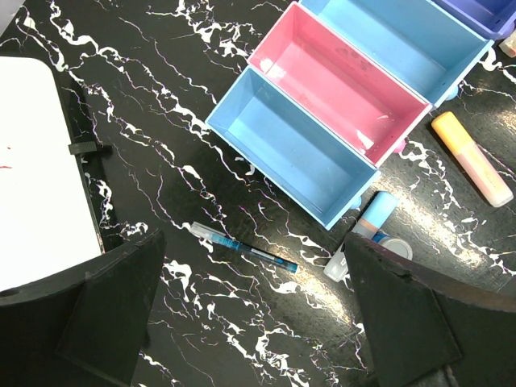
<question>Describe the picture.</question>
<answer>A dark gripper reaches over a black marble-patterned surface with colorful open bins, a thin pen-like item, a yellow and pink bar, and a white board at the left.</answer>
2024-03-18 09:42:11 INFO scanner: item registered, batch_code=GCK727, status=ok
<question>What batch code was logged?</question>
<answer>GCK727</answer>
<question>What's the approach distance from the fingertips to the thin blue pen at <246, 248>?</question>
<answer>Around 0.120 m</answer>
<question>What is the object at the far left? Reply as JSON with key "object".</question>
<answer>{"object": "white board"}</answer>
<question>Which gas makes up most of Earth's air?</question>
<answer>nitrogen</answer>
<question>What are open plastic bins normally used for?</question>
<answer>storing and sorting small items</answer>
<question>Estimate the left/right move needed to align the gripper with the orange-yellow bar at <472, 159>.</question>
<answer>0.231 m to the right</answer>
